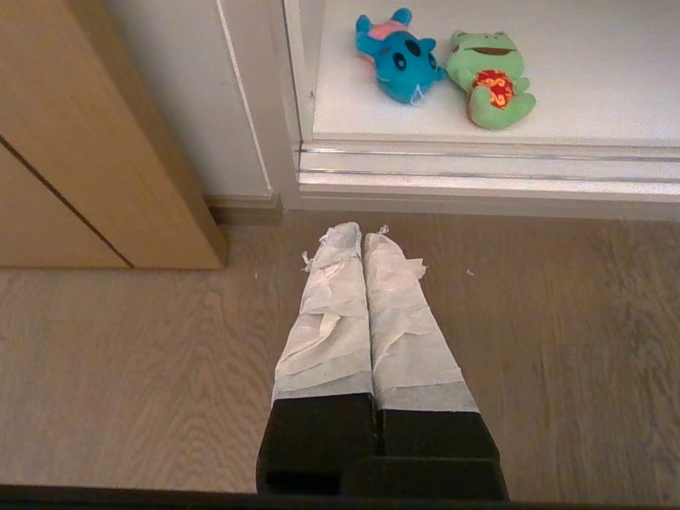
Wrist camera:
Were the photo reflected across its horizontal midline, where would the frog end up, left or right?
right
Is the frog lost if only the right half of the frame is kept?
no
